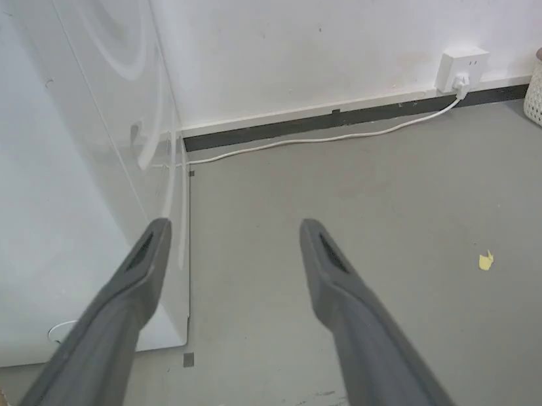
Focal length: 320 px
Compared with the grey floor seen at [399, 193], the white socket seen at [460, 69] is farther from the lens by 11 cm.
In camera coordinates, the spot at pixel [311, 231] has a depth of 11 cm.
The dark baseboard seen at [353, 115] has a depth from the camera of 85 cm.
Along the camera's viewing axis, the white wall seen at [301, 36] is 71 cm out.
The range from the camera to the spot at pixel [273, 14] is 66 cm.
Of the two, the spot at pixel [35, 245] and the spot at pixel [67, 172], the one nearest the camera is the spot at pixel [67, 172].
